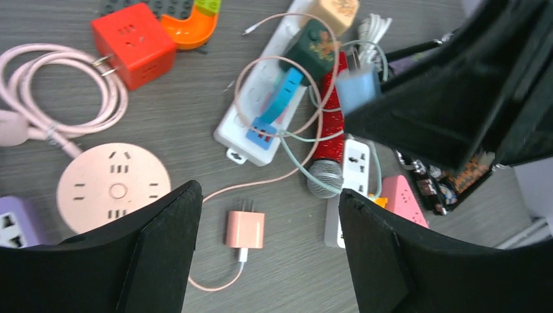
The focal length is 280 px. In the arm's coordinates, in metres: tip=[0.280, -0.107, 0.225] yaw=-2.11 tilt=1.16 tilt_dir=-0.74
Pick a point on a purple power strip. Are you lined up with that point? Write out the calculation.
Purple power strip: at (19, 228)
Spot straight below the gripper: (196, 212)
Gap right in the image ~ -0.155 m
Gap up in the image ~ -0.020 m
Image right, in the arm's axes = (cos(yaw), sin(yaw)) = (cos(-2.11), sin(-2.11)) = (-0.513, -0.858)
Image up, in the arm's axes = (-sin(yaw), cos(yaw)) = (0.858, -0.513)
Move = gap right * image right + gap up * image up = -0.155 * (-0.513, -0.858) + (-0.020) * (0.858, -0.513) = (0.062, 0.143) m
Target = tip + move = (0.280, -0.107) + (0.062, 0.143) = (0.342, 0.036) m
Distance to move = sqrt(0.062**2 + 0.143**2) = 0.156 m
Lined up (within 0.02 m)? 0.156 >= 0.02, so no
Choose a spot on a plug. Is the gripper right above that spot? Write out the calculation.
Plug: at (246, 221)
Spot straight below the gripper: (196, 212)
Gap right in the image ~ 0.055 m
Gap up in the image ~ -0.012 m
Image right, in the arm's axes = (cos(yaw), sin(yaw)) = (cos(-2.11), sin(-2.11)) = (-0.513, -0.858)
Image up, in the arm's axes = (-sin(yaw), cos(yaw)) = (0.858, -0.513)
Move = gap right * image right + gap up * image up = 0.055 * (-0.513, -0.858) + (-0.012) * (0.858, -0.513) = (-0.039, -0.041) m
Target = tip + move = (0.280, -0.107) + (-0.039, -0.041) = (0.241, -0.148) m
Distance to move = sqrt((-0.039)**2 + (-0.041)**2) = 0.057 m
Lined up (within 0.02 m)? 0.057 >= 0.02, so no
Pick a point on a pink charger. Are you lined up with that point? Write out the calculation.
Pink charger: at (402, 205)
Spot straight below the gripper: (196, 212)
Gap right in the image ~ 0.307 m
Gap up in the image ~ 0.016 m
Image right, in the arm's axes = (cos(yaw), sin(yaw)) = (cos(-2.11), sin(-2.11)) = (-0.513, -0.858)
Image up, in the arm's axes = (-sin(yaw), cos(yaw)) = (0.858, -0.513)
Move = gap right * image right + gap up * image up = 0.307 * (-0.513, -0.858) + 0.016 * (0.858, -0.513) = (-0.144, -0.272) m
Target = tip + move = (0.280, -0.107) + (-0.144, -0.272) = (0.136, -0.379) m
Distance to move = sqrt((-0.144)**2 + (-0.272)**2) = 0.308 m
Lined up (within 0.02 m)? 0.308 >= 0.02, so no
